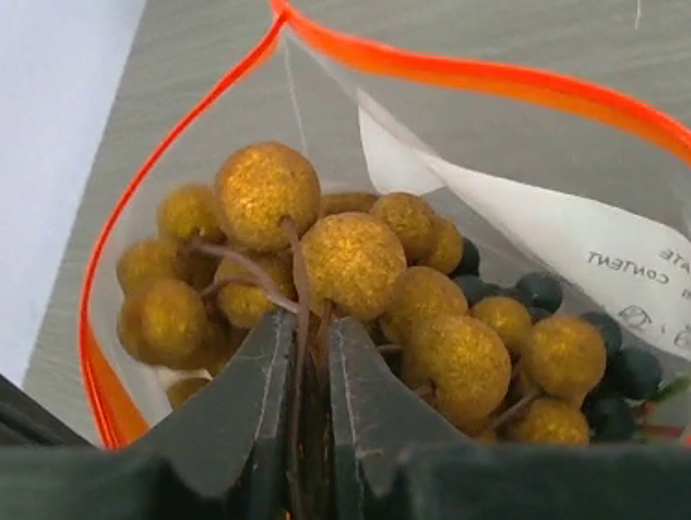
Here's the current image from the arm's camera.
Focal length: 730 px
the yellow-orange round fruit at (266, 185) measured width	0.9 in
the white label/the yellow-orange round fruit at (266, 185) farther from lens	the white label
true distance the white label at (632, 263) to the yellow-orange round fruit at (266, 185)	4.6 in
